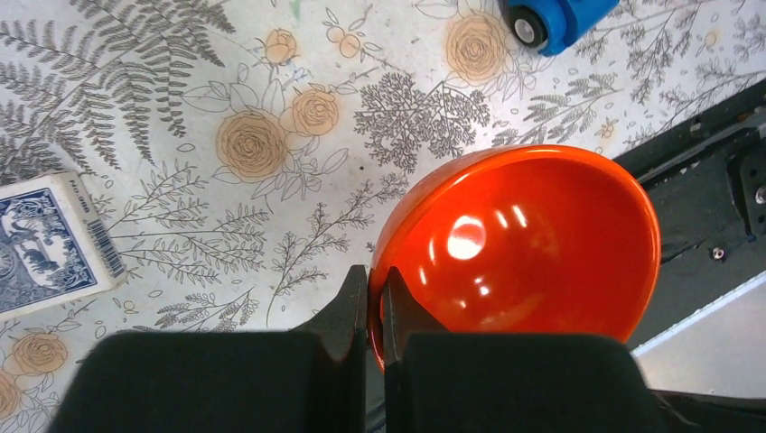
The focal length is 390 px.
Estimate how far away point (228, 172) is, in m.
0.224
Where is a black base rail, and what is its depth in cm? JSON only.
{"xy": [713, 163], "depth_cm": 28.8}
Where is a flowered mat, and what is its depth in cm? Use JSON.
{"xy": [271, 91], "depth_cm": 21.9}
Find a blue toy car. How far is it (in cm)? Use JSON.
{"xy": [556, 19], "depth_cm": 21.1}
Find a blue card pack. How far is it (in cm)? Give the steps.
Location: (49, 239)
Endpoints: (29, 180), (65, 301)
Size in the image = √((65 - 29)² + (301 - 180)²) = 126 px
True size ≈ 6.5 cm
Distance = focal length × true size / size in the image = 390 × 6.5 / 126 = 20.1 cm
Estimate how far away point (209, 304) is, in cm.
23.9
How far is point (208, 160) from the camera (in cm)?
22.1
